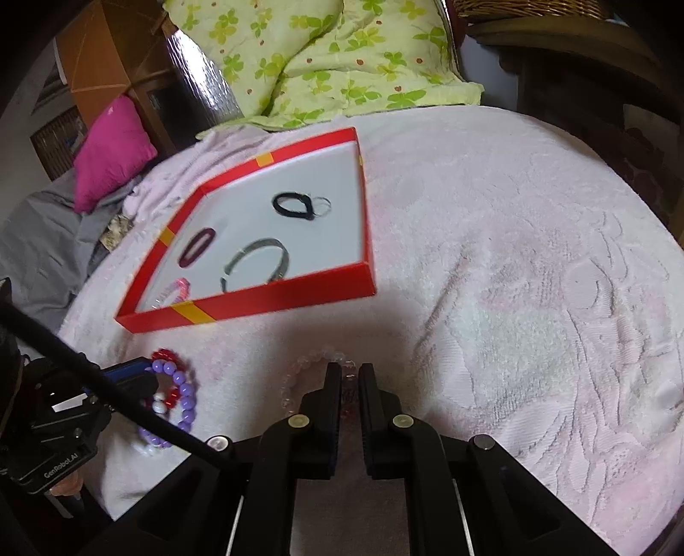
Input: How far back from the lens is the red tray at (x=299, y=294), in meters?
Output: ~0.161 meters
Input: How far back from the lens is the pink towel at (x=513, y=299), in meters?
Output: ~0.138 meters
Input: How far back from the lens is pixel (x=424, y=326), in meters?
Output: ~0.141 meters
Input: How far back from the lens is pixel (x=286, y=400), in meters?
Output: ~0.135 meters
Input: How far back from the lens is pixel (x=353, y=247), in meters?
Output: ~0.189 meters
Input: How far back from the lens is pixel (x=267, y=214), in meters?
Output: ~0.253 meters
